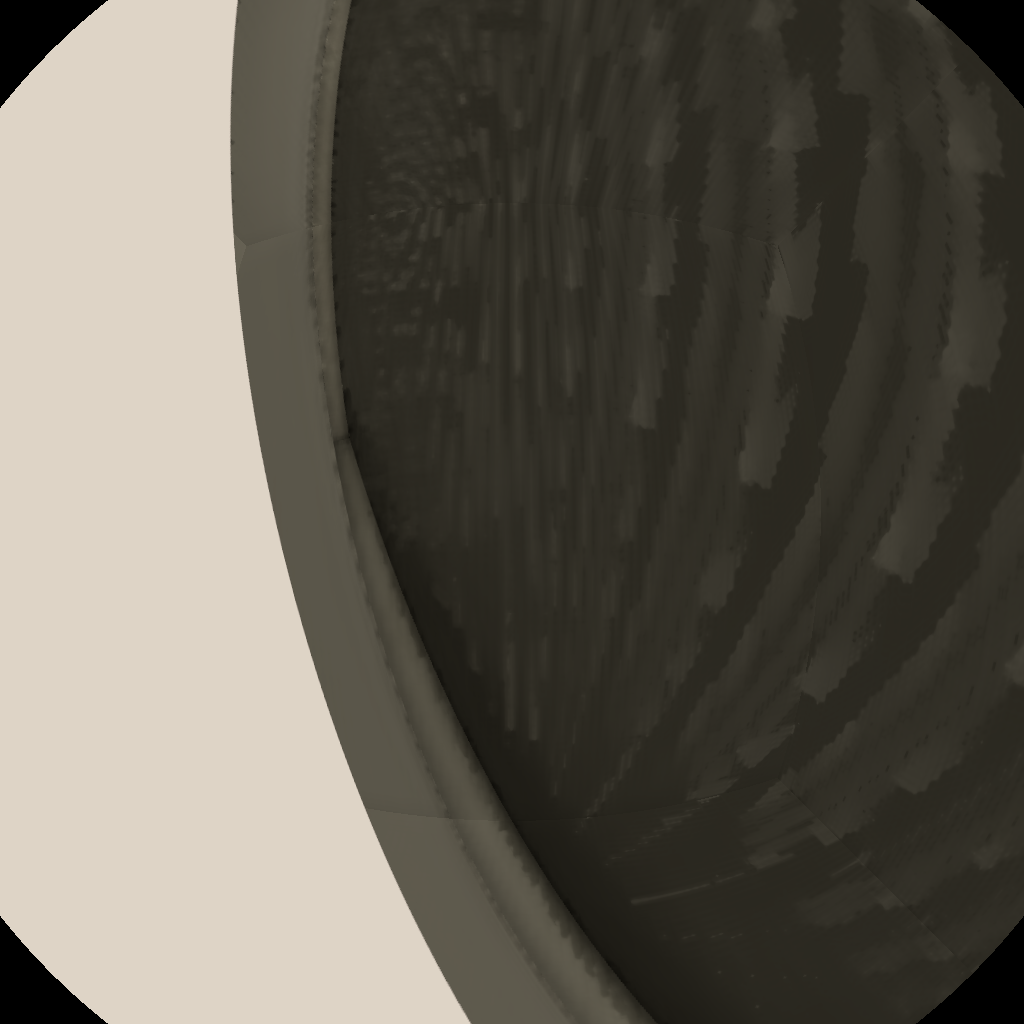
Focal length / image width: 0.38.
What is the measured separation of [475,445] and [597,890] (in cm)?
45.9

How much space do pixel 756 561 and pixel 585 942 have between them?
745mm

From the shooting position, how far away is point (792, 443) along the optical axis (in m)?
0.08

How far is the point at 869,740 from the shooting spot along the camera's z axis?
61mm

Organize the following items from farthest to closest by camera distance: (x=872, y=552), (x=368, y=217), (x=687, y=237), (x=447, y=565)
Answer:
1. (x=368, y=217)
2. (x=447, y=565)
3. (x=687, y=237)
4. (x=872, y=552)

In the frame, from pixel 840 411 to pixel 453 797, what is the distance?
81.0 centimetres

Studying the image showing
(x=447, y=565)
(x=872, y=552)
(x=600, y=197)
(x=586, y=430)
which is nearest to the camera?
(x=872, y=552)

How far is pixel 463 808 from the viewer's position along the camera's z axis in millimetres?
591

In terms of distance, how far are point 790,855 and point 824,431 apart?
0.15m

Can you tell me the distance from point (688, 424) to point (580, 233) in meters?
0.09

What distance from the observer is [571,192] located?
0.389 feet

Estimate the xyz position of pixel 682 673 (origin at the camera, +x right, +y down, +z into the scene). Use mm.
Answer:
(65, 62, 132)

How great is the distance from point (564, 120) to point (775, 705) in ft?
0.75

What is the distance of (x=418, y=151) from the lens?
248 mm

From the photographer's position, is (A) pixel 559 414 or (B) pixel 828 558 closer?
(B) pixel 828 558

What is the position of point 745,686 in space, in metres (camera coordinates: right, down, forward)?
(0.076, 0.057, 0.104)

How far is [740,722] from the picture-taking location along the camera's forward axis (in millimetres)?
107

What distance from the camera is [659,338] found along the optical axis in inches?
4.29

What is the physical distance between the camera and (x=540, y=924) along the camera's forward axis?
393mm

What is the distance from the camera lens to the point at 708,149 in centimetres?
6.5

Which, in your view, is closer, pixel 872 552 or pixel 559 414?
pixel 872 552

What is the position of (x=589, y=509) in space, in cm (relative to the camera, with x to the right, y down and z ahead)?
(3.4, -0.1, 16.8)
